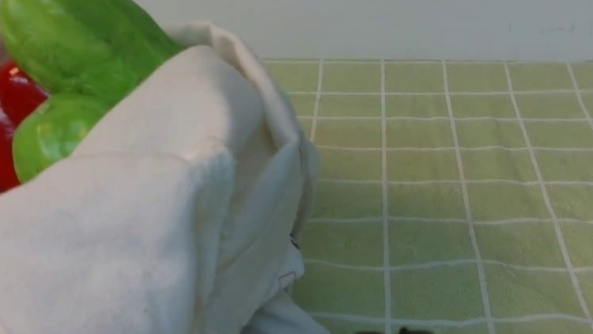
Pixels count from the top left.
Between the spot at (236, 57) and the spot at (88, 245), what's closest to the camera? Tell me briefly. That would be the spot at (88, 245).
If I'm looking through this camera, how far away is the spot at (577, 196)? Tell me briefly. Somewhere near 436 mm.
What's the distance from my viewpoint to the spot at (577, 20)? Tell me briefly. Estimated at 551 mm.
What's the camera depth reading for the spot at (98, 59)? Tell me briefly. Roughly 266 mm.
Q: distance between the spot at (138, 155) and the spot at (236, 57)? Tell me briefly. Close to 92 mm.
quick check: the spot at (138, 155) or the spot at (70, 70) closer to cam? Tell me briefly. The spot at (138, 155), it seems.
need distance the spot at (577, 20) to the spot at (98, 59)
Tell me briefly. It comes to 413 mm.
